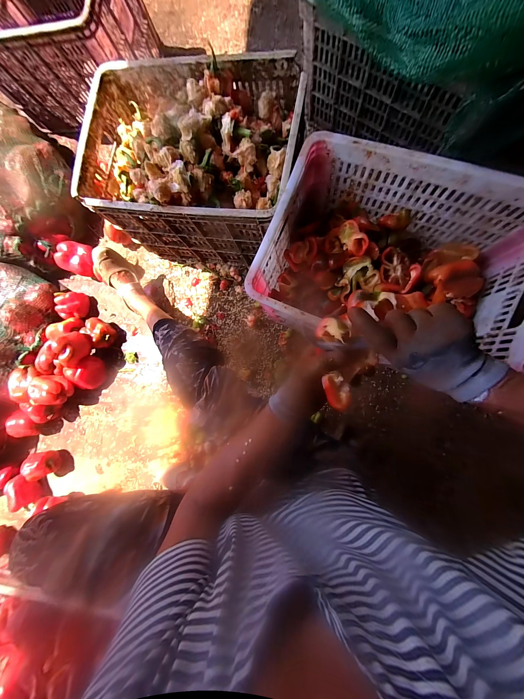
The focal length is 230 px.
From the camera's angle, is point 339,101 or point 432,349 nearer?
point 432,349

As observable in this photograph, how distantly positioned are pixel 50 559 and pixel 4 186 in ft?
3.45

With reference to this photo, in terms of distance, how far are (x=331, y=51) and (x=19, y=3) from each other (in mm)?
1178

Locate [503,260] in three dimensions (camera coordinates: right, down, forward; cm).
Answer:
(56.4, -20.7, 54.4)

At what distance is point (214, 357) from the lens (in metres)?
0.59

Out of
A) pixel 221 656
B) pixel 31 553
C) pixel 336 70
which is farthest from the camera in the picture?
pixel 336 70

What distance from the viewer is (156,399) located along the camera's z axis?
814 mm

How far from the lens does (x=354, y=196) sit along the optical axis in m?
0.57

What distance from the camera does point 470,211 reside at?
0.49 m

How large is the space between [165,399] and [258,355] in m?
0.36

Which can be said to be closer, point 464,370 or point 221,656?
point 221,656

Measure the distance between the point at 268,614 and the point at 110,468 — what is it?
2.926 ft

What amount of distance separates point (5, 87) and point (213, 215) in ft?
3.38

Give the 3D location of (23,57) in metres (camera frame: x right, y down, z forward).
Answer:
(-0.722, -0.883, 0.705)

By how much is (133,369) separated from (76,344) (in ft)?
0.59

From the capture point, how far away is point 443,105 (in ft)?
1.70

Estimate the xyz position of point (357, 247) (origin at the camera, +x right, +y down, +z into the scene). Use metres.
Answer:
(0.220, -0.235, 0.539)

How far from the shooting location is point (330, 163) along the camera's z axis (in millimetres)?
511

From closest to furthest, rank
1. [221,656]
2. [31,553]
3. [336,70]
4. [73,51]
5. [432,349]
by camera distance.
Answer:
1. [221,656]
2. [432,349]
3. [31,553]
4. [336,70]
5. [73,51]

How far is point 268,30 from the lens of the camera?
2.737 ft

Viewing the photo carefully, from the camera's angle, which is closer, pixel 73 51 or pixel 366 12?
pixel 366 12

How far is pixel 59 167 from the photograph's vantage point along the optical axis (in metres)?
0.82

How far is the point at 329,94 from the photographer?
2.165ft
